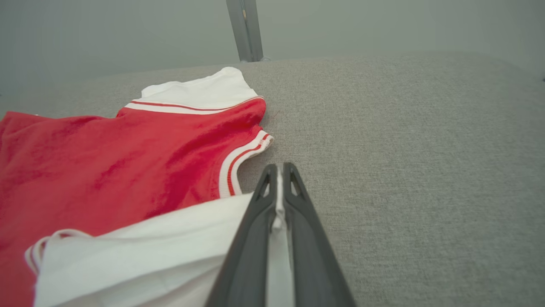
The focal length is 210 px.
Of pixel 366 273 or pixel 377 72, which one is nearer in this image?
pixel 366 273

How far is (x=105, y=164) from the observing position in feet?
0.614

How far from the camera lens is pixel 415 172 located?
0.549 feet

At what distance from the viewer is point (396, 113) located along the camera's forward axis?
0.216m

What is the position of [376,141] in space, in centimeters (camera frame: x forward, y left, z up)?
(19.1, -9.5, 1.0)

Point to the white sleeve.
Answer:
(149, 243)

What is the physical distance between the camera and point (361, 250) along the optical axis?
134mm

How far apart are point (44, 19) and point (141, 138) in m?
0.734

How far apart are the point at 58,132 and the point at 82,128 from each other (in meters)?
0.021

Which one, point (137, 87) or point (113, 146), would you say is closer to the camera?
point (113, 146)

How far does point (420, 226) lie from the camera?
0.140 meters

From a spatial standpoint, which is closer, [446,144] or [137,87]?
[446,144]

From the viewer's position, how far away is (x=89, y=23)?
57.3 cm

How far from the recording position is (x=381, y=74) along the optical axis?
0.275 metres

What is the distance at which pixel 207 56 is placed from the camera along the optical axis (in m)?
0.646

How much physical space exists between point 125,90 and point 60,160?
155 millimetres

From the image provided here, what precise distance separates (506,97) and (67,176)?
46.7cm

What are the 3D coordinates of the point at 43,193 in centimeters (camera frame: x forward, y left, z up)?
(17.5, 20.2, -3.7)
